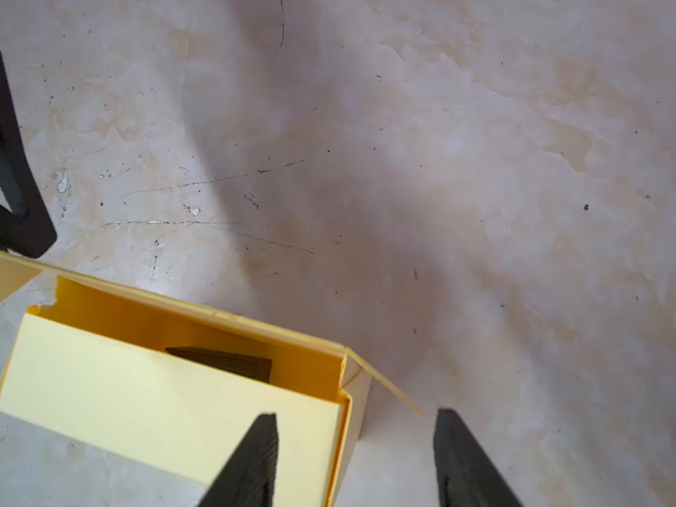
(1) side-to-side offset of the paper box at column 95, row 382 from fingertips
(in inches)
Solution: 4.1 in left
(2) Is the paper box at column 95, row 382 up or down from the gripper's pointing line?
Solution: down
